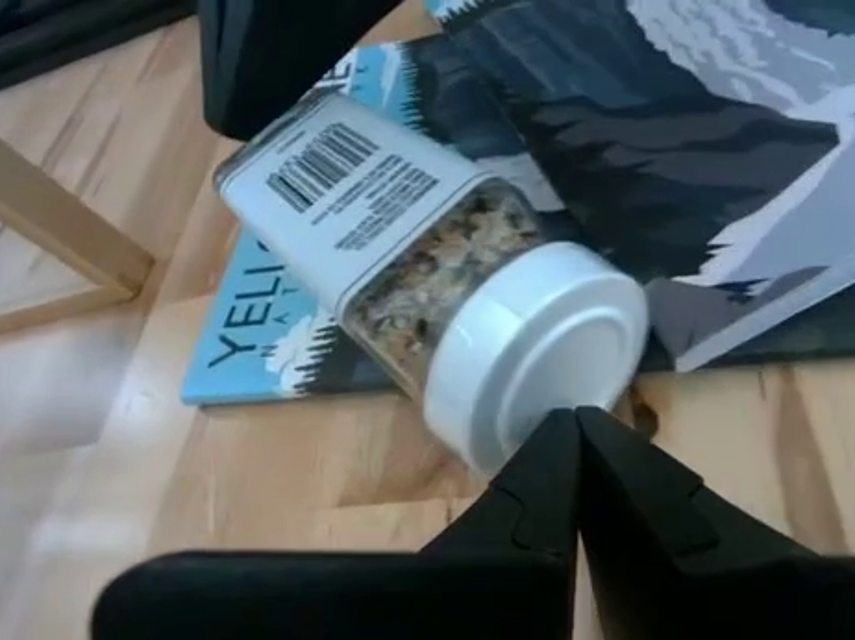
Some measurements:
1. How wide is the jar at (491, 313), for grasping purposes?
4.2 cm.
2. Guess how far the jar at (491, 313) is from the lens.
9.8 cm.
3. What's the camera's distance to the white cap at (545, 335)?
9.9 cm.
